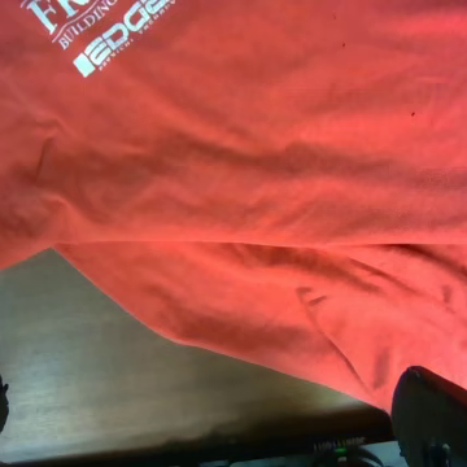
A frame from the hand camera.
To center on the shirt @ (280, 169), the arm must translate right.
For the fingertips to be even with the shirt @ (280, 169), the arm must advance 0.24 m.
